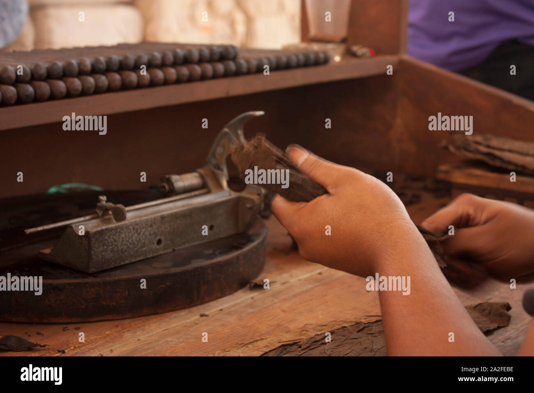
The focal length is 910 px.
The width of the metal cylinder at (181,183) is 2.1 cm.
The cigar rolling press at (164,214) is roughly 8.0 cm across.
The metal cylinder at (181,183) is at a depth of 107.6 cm.
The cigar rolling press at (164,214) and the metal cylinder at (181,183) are 8.1 cm apart.
